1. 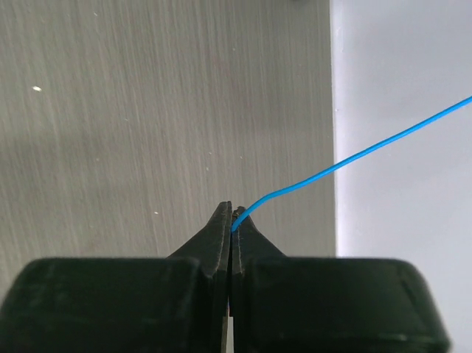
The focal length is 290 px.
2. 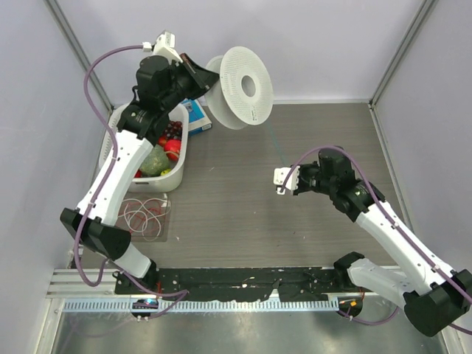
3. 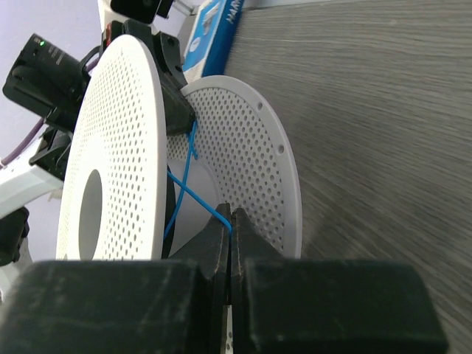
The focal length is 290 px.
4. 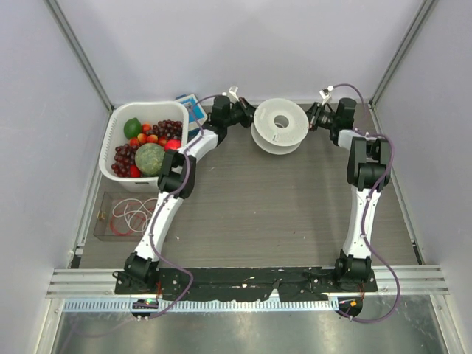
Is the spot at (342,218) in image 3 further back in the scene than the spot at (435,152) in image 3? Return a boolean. true
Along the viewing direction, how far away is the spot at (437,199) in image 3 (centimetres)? Estimated at 15.5 cm.
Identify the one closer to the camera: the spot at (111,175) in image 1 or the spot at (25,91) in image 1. That's the spot at (25,91) in image 1.
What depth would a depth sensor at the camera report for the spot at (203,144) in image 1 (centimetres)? Roughly 38.6 cm from the viewpoint.
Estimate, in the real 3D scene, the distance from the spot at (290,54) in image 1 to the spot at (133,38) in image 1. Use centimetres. Approximately 27.8 cm.
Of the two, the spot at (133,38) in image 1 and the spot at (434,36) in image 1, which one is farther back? The spot at (434,36) in image 1, it's more distant.
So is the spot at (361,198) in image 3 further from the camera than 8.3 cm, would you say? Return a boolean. true
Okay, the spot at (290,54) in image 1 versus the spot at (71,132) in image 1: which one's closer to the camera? That's the spot at (71,132) in image 1.
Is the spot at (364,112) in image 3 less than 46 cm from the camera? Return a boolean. true
